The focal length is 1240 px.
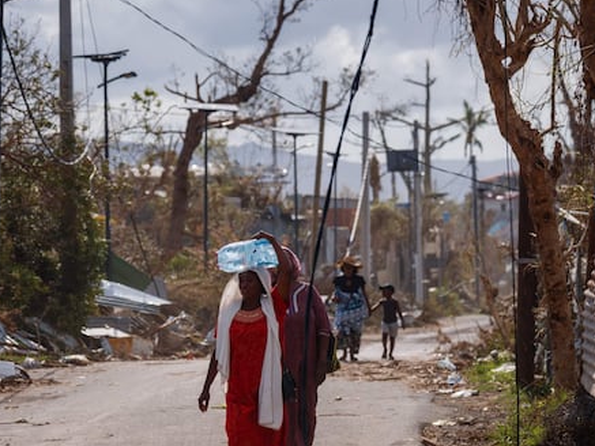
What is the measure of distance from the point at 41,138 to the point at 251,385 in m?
19.1

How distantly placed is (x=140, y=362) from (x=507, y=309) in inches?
281

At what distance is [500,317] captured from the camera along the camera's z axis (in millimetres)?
20228

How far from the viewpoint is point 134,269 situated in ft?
118

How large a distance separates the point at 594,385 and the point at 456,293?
49668 mm

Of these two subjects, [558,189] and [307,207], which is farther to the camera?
[307,207]

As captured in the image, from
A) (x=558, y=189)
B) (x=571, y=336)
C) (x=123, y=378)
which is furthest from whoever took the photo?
(x=123, y=378)

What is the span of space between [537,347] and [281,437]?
7.38 meters

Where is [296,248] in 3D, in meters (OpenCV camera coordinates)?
(-0.06, 1.03, 50.91)

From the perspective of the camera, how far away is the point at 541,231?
38.1 feet

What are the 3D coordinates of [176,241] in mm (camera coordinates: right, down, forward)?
(-4302, 653, 44095)

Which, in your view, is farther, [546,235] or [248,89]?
[248,89]

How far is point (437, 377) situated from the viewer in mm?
18954

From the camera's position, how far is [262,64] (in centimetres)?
4392

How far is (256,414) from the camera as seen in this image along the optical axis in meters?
8.50

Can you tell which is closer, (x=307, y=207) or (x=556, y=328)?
(x=556, y=328)

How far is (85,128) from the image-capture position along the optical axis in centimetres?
2942

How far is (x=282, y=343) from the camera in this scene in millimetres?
9081

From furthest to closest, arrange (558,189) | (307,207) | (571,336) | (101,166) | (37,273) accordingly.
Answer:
(307,207) → (101,166) → (37,273) → (558,189) → (571,336)

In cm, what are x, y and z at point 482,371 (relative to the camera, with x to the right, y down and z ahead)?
(273, 220, 1850)

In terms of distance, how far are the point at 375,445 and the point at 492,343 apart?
9515mm

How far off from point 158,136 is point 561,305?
27686 mm

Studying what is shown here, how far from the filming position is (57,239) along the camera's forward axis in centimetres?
2833
